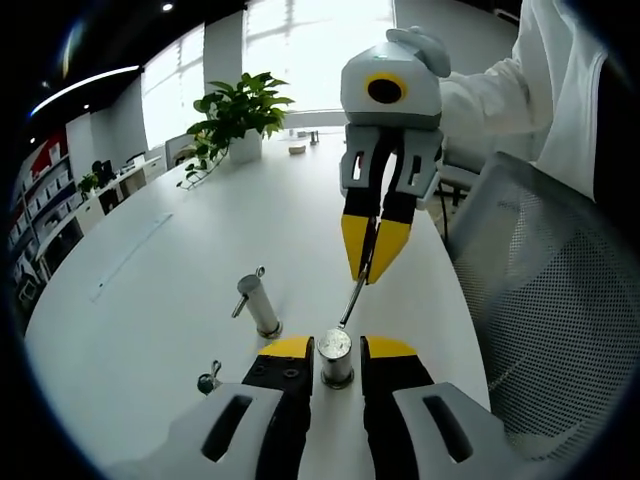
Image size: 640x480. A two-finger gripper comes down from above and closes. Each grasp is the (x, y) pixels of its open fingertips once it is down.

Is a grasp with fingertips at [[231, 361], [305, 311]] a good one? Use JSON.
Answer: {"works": false, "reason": "slips"}

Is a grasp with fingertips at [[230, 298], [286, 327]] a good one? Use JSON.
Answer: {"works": true}

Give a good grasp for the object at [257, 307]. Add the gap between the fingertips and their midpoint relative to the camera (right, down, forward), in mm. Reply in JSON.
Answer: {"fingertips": [[232, 297], [287, 323]], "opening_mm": 60, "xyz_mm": [-63, 55, 163]}

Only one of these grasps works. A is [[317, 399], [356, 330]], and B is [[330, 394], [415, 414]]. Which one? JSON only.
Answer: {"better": "A", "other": "misses"}

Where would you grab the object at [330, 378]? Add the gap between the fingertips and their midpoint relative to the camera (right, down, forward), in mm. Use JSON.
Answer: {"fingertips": [[305, 363], [365, 362]], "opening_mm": 40, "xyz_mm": [1, 80, 126]}

